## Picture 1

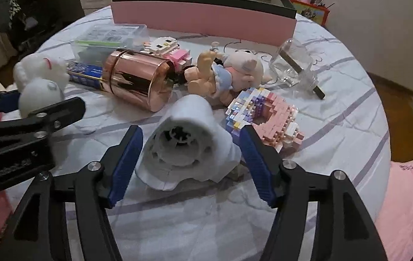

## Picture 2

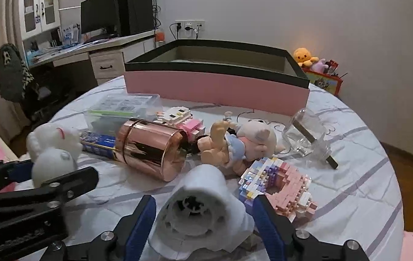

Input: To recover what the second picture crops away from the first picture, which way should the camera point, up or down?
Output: Down
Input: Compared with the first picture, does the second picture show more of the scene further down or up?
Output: Up
